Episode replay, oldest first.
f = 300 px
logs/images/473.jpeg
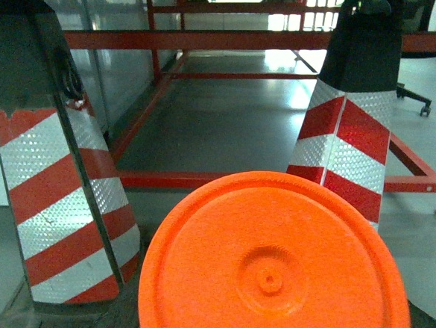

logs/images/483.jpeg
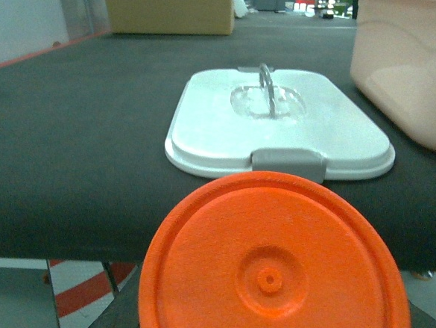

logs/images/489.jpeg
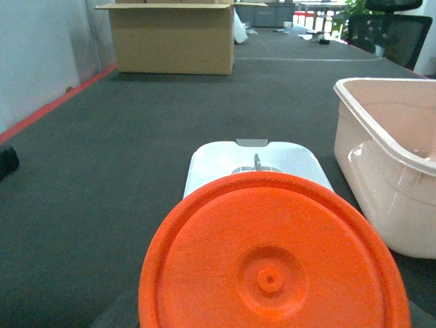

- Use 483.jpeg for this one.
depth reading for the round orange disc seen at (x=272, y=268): 6.4 cm
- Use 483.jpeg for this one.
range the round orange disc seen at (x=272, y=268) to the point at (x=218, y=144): 24.9 cm
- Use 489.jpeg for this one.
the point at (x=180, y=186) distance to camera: 52.2 cm
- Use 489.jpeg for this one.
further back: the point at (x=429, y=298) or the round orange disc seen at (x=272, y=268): The point at (x=429, y=298)
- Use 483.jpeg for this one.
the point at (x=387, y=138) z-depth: 31.1 cm
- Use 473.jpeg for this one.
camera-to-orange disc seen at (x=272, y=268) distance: 6.3 cm
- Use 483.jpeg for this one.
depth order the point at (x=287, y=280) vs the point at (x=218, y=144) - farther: The point at (x=218, y=144)
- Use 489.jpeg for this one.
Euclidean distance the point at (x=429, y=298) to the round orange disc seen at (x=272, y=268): 36.9 cm
